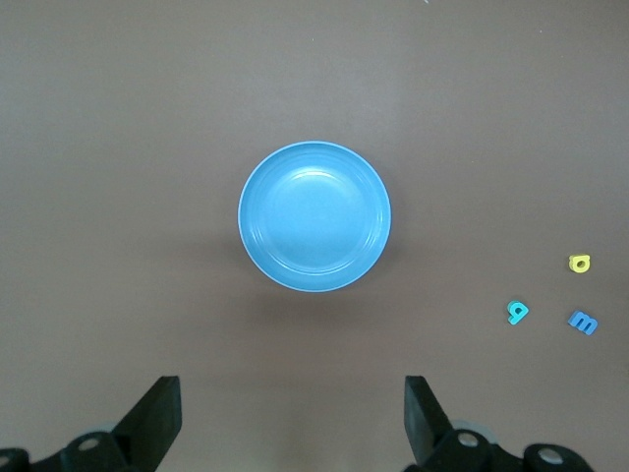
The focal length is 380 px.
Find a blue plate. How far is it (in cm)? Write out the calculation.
Pixel: (314, 217)
Opposite edges: (260, 162), (367, 269)
Size in the image = sqrt((367 - 260)^2 + (269 - 162)^2) = 151 px
Real size: about 19.7 cm
Distance = focal length * real size / size in the image = 380 * 19.7 / 151 = 49.6 cm
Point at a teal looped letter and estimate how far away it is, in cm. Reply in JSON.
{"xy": [518, 311], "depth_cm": 54.2}
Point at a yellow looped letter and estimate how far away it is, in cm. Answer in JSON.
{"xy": [579, 262], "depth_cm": 52.8}
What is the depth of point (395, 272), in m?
0.53
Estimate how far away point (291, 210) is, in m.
0.51
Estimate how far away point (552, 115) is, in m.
0.49
